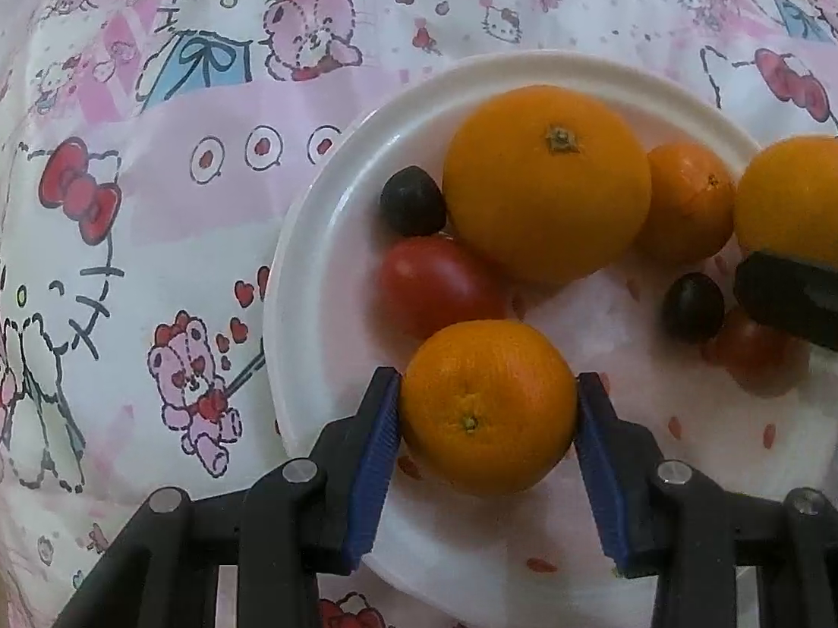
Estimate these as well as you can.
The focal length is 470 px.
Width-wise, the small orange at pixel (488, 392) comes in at 0.041 m.
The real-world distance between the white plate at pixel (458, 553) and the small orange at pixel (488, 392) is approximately 0.052 m.
